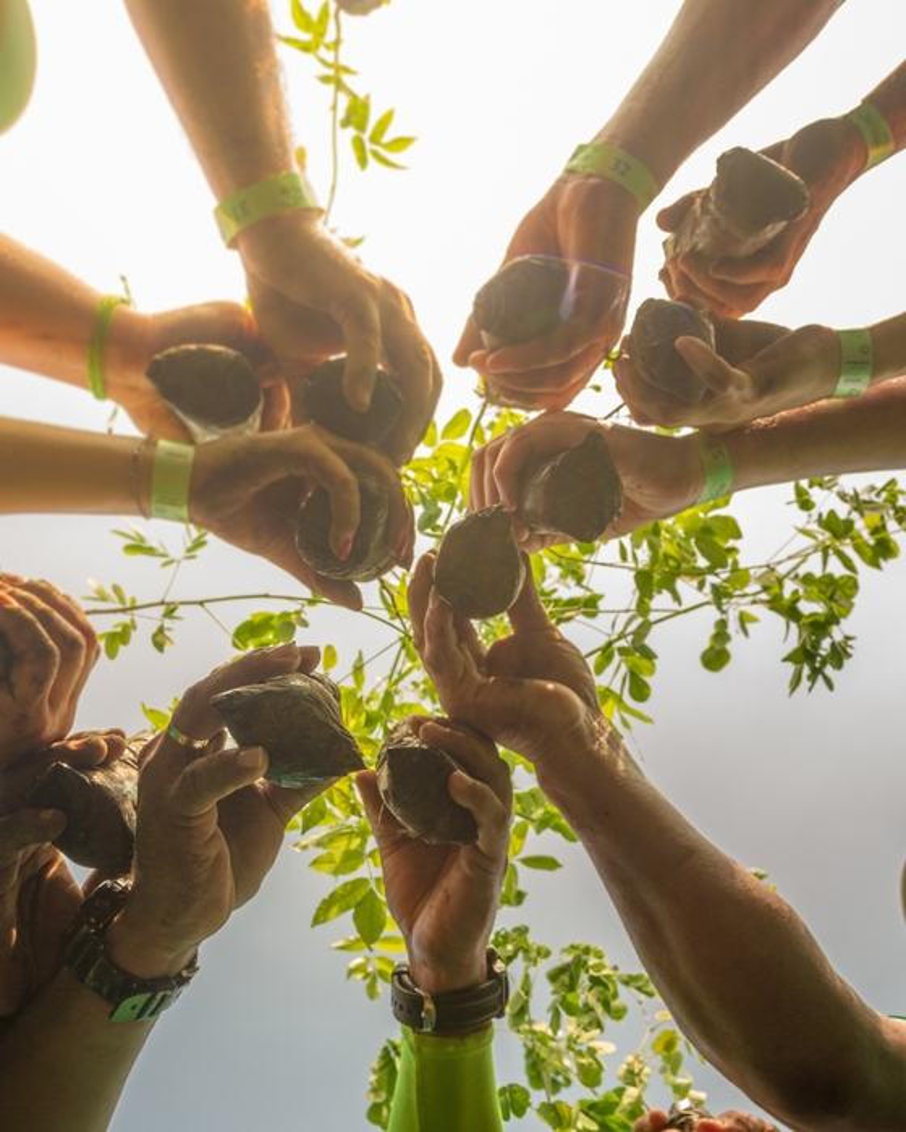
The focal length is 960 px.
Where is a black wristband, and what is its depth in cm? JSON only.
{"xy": [452, 1003], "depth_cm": 54.1}
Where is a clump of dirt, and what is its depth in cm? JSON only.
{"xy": [292, 728], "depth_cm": 49.4}
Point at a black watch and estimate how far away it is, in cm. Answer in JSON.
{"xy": [105, 971], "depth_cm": 49.0}
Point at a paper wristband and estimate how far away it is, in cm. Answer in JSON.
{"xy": [262, 202], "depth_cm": 57.0}
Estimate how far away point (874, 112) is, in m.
0.604
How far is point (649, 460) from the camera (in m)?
0.593
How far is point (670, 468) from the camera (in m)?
0.596
